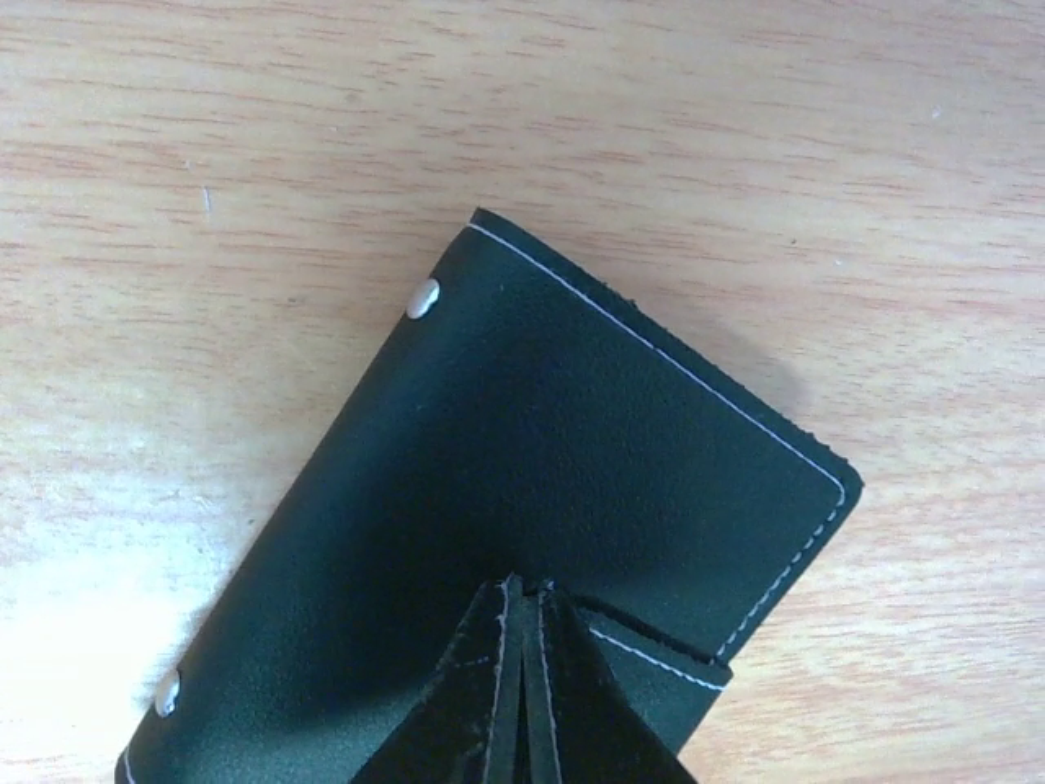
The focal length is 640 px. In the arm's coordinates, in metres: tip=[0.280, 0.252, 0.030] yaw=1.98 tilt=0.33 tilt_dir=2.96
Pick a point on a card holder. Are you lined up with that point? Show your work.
Card holder: pixel (539, 458)
Where the gripper would land: (522, 615)
Gap right in the picture: about 0.003 m
Gap up in the picture: about 0.023 m
Picture right, in the arm's axes = (cos(yaw), sin(yaw)) = (cos(1.98), sin(1.98)) = (-0.398, 0.917)
Picture up, in the arm's axes = (-sin(yaw), cos(yaw)) = (-0.917, -0.398)
Move = gap right * picture right + gap up * picture up = 0.003 * (-0.398, 0.917) + 0.023 * (-0.917, -0.398) = (-0.022, -0.006) m
Target = tip + move = (0.280, 0.252) + (-0.022, -0.006) = (0.258, 0.246) m
Length of the move = sqrt((-0.022)^2 + (-0.006)^2) = 0.023 m
Lined up (within 0.02 m)? 0.023 >= 0.02, so no
